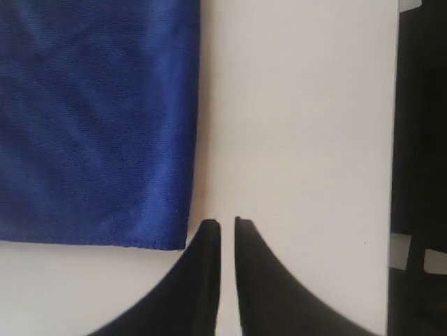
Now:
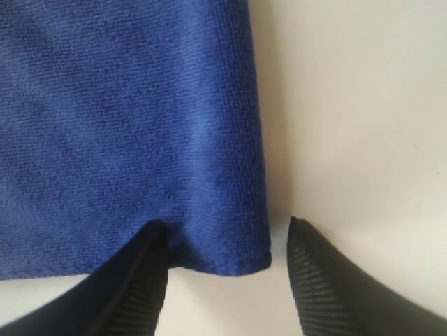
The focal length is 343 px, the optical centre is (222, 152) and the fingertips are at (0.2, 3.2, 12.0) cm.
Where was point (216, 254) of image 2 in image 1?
[157, 237]
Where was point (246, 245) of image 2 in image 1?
[175, 234]
